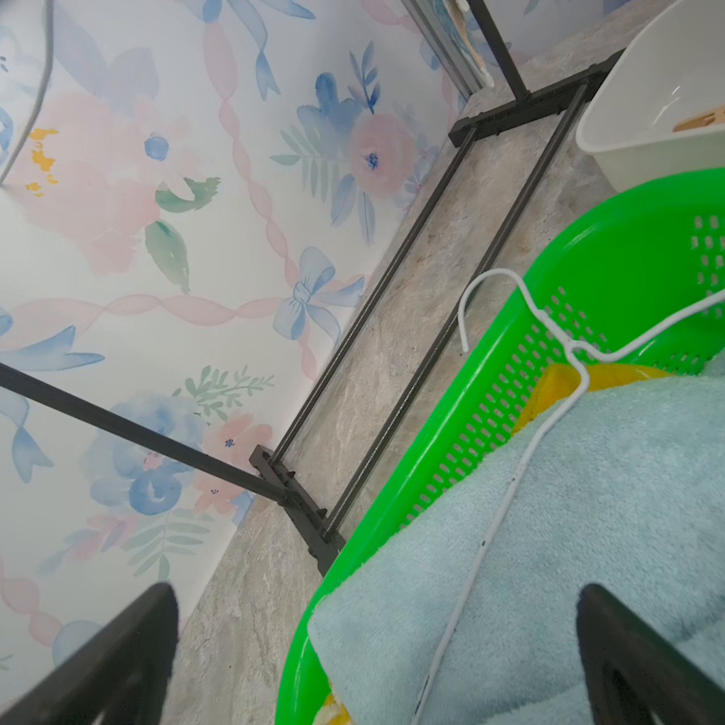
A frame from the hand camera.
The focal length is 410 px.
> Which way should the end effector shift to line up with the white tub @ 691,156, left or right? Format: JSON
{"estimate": "right"}
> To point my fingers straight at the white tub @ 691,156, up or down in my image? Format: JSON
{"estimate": "up"}
